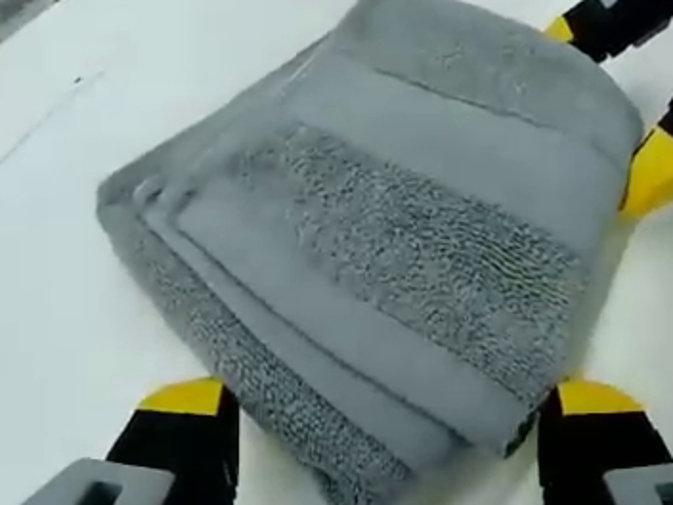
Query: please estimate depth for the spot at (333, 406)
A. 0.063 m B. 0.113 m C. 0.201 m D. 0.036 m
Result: B.
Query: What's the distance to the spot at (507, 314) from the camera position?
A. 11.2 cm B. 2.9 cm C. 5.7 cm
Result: A.
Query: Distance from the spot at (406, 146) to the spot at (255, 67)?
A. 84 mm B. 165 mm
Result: B.
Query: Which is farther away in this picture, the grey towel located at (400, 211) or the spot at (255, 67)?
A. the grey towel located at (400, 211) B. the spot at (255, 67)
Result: B.
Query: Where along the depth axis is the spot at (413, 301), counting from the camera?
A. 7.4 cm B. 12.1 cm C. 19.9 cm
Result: B.
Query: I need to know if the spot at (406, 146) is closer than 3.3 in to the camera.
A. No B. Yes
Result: A.
